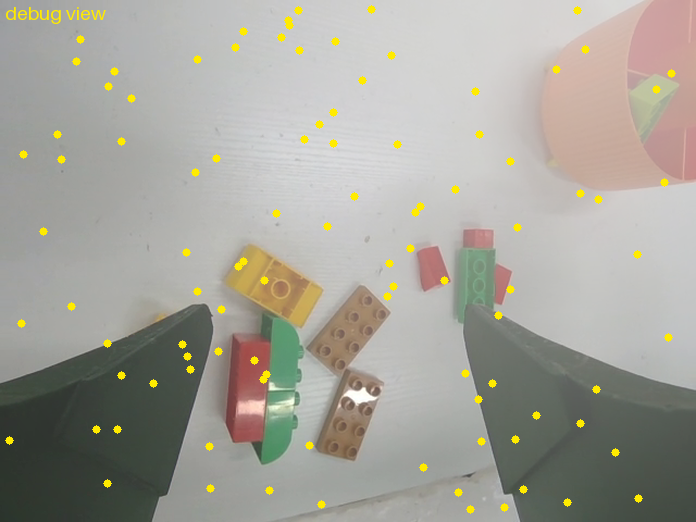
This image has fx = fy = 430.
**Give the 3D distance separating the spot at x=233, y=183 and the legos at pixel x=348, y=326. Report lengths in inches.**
Somewhere around 5.1 in.

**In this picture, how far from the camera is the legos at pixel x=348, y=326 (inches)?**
12.4 in.

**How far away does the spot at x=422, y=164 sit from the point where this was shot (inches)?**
About 13.6 in.

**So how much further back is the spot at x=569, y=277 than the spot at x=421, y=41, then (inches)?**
3.1 in, approximately.

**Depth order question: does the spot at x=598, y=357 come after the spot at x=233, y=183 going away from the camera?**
yes

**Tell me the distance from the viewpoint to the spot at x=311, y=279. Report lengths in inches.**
I'd say 12.3 in.

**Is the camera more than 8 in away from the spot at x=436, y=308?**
yes

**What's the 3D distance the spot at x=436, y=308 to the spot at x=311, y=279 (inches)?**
I get 4.5 in.

